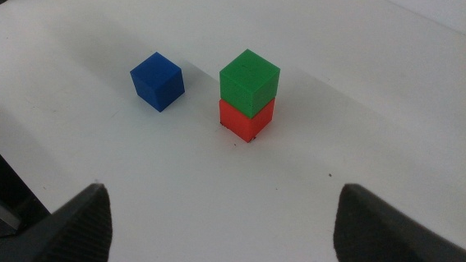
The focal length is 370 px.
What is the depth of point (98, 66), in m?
0.57
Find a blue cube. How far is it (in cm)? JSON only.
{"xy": [156, 75], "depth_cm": 49.0}
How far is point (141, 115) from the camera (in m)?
0.52
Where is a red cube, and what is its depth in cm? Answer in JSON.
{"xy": [246, 126], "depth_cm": 45.6}
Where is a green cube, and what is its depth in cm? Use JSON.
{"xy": [249, 76], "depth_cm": 40.9}
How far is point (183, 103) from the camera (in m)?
0.52
